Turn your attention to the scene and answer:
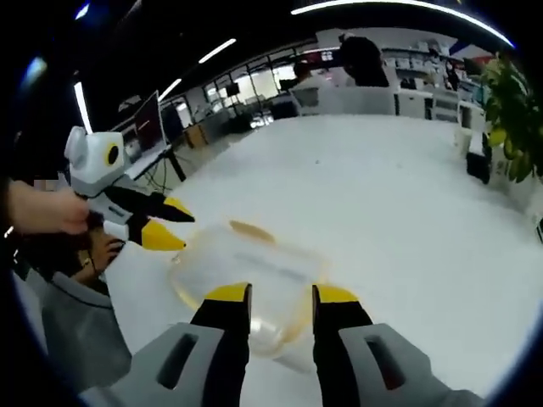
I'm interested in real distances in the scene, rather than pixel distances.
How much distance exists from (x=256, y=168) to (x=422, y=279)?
0.48 m

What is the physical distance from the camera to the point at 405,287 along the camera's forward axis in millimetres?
161

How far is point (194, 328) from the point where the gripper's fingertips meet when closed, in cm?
8.7

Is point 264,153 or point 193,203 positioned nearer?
point 193,203

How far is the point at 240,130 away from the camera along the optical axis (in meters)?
4.79

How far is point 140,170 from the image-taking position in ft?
1.68

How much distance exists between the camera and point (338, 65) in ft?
7.27

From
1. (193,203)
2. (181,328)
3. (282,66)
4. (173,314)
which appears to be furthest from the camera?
(282,66)

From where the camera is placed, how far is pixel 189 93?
4507 millimetres

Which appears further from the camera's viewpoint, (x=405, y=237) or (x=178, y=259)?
(x=178, y=259)

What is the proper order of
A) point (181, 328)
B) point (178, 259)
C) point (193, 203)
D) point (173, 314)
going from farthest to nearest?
1. point (193, 203)
2. point (178, 259)
3. point (173, 314)
4. point (181, 328)

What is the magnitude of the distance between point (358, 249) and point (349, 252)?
0.01 m

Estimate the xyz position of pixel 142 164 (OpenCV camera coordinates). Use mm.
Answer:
(-563, -175, 567)

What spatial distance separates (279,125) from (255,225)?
795 millimetres

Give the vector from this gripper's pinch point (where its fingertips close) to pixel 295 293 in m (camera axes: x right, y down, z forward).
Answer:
(0.010, 0.053, 0.075)

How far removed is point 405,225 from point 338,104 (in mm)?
898

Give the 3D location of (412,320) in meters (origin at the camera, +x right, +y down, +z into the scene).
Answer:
(0.148, 0.127, 0.125)

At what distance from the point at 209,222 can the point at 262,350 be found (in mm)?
282

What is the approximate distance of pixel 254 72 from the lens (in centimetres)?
443.3

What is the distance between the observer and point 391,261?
0.19 meters

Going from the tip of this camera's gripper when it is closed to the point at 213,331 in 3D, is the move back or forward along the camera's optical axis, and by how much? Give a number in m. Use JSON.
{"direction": "back", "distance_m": 0.074}

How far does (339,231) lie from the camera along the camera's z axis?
10.30 inches

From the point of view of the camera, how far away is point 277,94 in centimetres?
474.9

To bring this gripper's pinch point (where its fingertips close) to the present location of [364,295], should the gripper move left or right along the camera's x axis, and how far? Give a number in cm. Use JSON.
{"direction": "right", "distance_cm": 8.9}

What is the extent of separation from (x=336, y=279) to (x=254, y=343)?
0.13m

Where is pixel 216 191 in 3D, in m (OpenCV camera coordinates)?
(-0.171, -0.042, 0.476)

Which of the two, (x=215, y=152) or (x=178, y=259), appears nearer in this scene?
(x=178, y=259)
